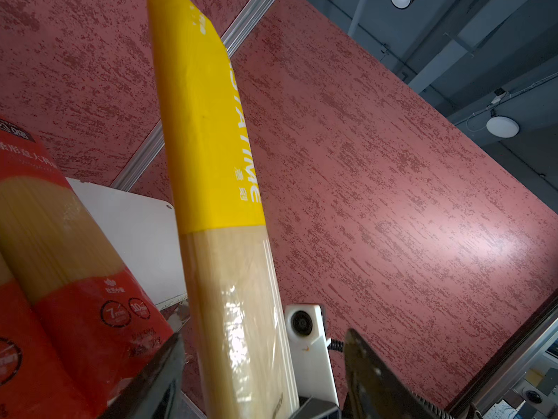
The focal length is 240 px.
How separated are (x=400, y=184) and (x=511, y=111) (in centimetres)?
247.5

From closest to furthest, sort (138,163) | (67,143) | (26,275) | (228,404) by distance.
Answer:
(228,404) < (26,275) < (67,143) < (138,163)

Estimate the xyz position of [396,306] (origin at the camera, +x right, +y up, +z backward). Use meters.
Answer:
(0.303, -0.235, -0.638)

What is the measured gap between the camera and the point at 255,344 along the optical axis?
0.345ft

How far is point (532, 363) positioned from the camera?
0.607 meters

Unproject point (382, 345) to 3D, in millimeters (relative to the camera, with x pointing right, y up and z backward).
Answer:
(267, -330, -640)

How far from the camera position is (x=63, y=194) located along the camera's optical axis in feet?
0.683

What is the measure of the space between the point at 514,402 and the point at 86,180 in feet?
3.713

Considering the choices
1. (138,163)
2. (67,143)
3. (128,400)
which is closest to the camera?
(128,400)

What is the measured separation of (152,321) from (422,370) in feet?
2.367

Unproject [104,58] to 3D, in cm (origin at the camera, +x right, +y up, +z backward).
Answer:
(-29.6, 23.8, -38.0)

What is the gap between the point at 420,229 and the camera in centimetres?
63.4

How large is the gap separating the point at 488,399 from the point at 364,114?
71.5 cm

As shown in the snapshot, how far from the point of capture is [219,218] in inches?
4.14

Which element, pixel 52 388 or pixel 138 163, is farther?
pixel 138 163

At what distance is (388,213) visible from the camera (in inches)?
25.01

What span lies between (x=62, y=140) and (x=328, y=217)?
59.4 cm

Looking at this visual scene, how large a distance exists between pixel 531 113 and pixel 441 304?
2.450 m

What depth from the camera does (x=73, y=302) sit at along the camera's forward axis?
0.472 ft

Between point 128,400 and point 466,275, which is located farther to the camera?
point 466,275

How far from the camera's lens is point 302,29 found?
63.2 centimetres

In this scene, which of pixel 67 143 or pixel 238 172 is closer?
pixel 238 172

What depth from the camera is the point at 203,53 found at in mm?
119
